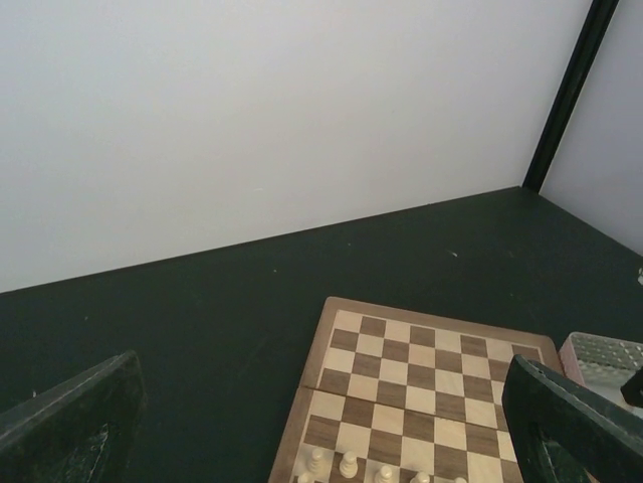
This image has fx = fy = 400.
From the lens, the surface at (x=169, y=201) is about 23.6 in away.
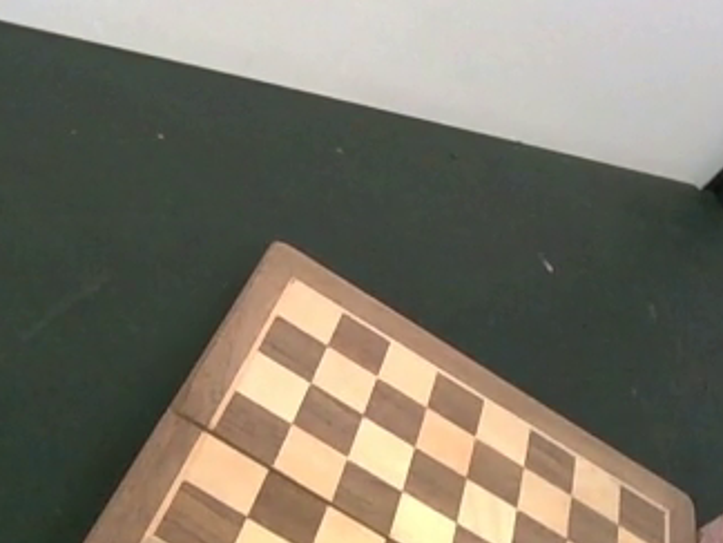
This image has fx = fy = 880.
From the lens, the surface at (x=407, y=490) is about 16.0 in away.
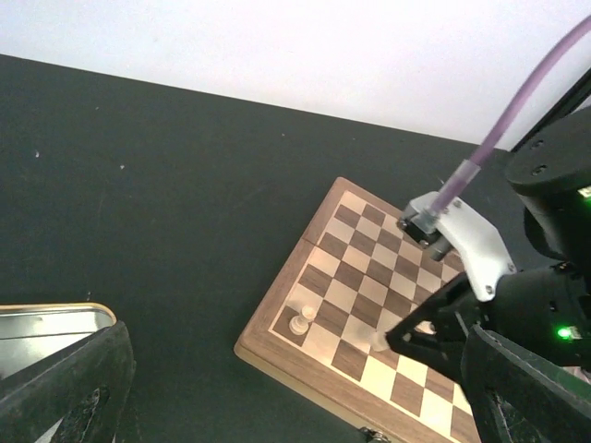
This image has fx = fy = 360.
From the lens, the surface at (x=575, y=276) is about 7.3 in away.
